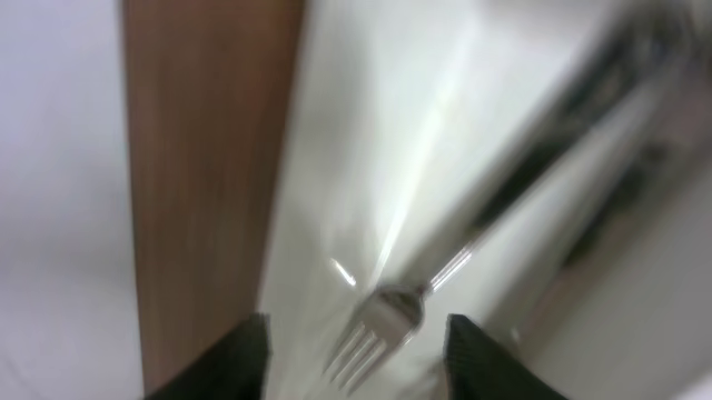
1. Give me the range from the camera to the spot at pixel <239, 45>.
6.4 inches.
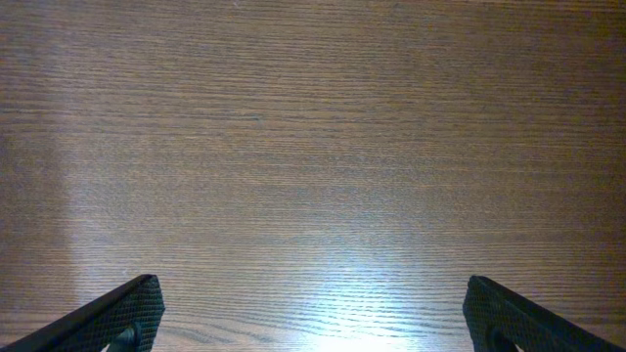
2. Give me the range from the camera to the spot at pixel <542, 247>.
10.6 inches.
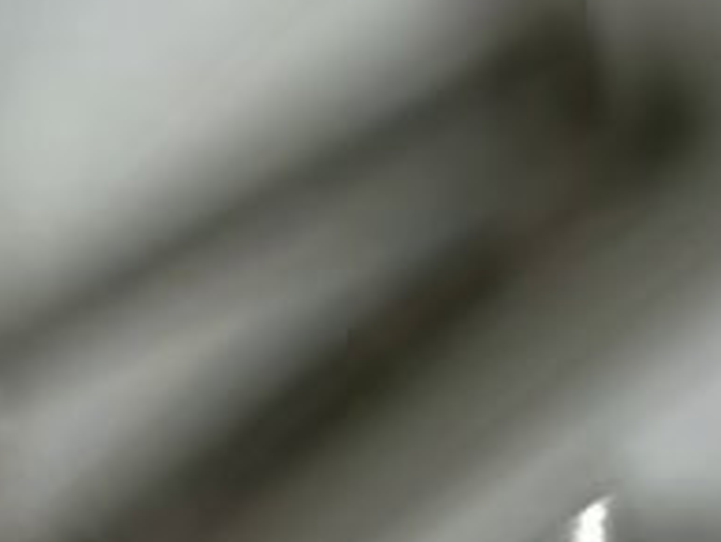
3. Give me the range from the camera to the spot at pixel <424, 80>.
8.1 inches.
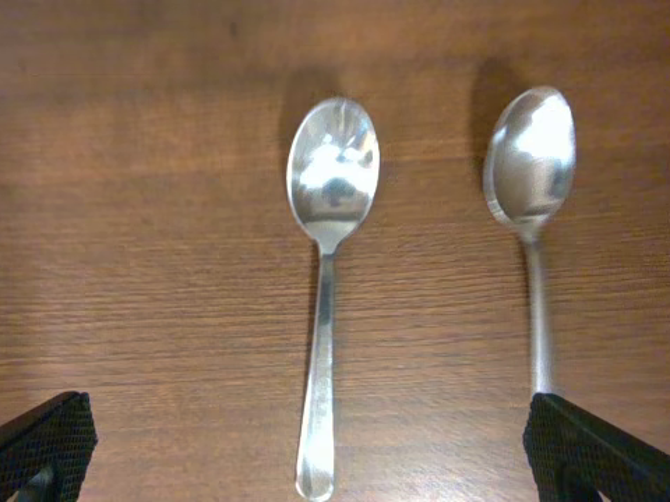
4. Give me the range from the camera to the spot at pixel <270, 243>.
8.7 inches.
